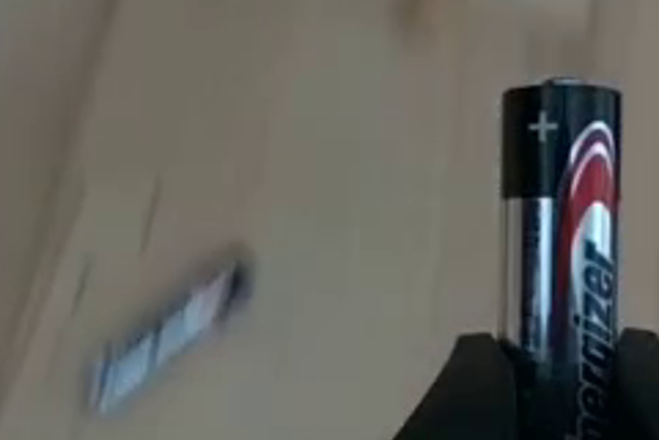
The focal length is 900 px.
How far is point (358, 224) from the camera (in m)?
0.228
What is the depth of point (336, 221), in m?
0.226
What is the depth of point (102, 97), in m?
0.215
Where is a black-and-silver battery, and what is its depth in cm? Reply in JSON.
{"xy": [561, 111], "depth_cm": 10.1}
